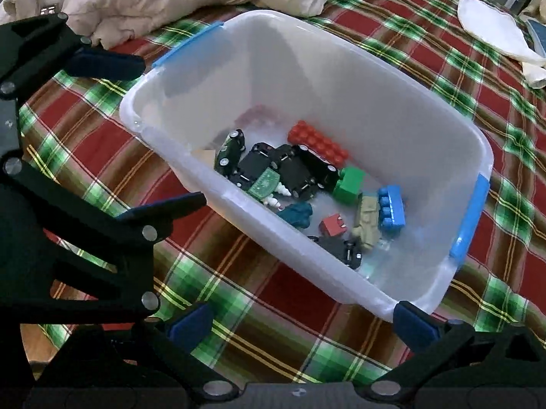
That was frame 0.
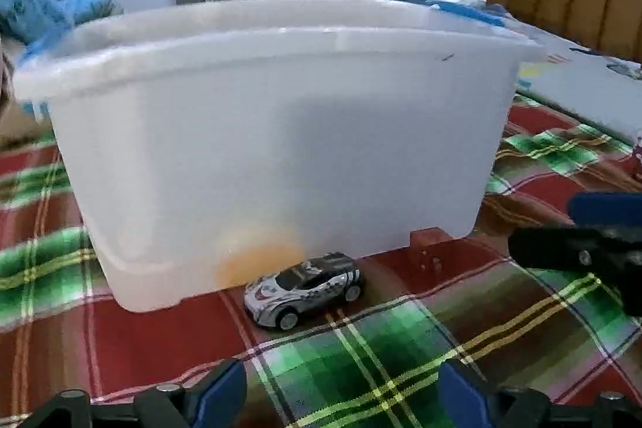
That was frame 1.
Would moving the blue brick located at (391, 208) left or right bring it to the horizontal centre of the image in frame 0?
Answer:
Left
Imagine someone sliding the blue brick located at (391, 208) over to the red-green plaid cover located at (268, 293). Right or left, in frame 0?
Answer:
Left
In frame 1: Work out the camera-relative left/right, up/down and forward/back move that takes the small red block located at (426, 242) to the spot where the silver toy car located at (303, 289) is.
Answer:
Left 64 millimeters; down 24 millimeters; back 40 millimeters
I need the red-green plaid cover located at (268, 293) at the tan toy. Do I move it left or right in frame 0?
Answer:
Right
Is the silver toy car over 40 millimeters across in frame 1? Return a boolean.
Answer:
False
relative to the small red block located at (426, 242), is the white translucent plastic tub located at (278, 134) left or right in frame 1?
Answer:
Left
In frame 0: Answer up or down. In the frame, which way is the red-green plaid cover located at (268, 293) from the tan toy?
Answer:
Down
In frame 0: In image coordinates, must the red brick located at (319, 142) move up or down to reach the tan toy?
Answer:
Down
